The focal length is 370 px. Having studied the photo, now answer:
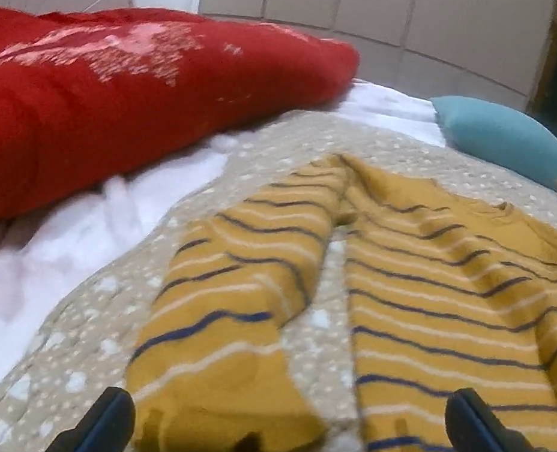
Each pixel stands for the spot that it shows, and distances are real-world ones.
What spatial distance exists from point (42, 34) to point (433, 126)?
38.12 inches

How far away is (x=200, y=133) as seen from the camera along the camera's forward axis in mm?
450

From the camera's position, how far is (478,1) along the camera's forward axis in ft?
5.244

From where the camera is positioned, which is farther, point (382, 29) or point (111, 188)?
point (382, 29)

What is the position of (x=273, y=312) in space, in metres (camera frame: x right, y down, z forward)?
(-0.003, 0.049, 0.206)

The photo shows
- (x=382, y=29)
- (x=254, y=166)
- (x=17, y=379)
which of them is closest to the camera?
(x=17, y=379)

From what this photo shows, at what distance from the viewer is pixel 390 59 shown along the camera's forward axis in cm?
192.0

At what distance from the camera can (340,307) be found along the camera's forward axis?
0.808ft

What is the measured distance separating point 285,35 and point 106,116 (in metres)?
0.519

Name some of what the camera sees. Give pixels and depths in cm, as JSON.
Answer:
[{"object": "teal pillow", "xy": [499, 139], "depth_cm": 73.7}, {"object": "red duvet", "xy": [25, 139], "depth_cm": 23.8}, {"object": "mustard sweater", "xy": [463, 313], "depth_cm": 25.4}]

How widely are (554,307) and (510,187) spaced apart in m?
0.425

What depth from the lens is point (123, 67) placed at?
32.9 centimetres

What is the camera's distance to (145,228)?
0.296m

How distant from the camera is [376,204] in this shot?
1.274 ft

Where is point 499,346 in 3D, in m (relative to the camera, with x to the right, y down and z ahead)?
(0.161, 0.082, 0.224)

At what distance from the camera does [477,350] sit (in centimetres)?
21.9

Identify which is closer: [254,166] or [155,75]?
[155,75]

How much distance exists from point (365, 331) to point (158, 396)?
0.132m
